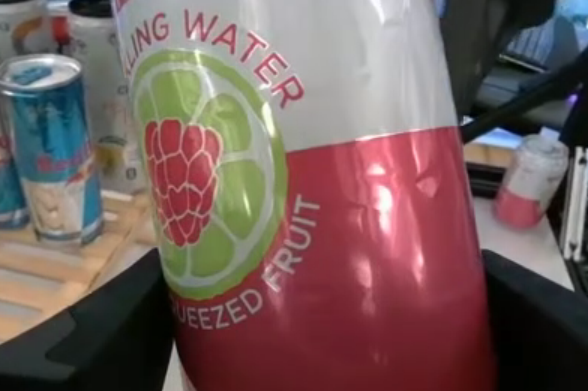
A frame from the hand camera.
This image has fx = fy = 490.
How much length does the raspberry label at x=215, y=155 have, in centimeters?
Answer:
3.6 cm
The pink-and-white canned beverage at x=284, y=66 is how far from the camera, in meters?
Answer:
0.070 m
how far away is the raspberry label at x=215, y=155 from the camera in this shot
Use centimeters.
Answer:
7.4 cm
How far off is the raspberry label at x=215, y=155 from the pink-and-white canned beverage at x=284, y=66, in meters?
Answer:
0.017 m
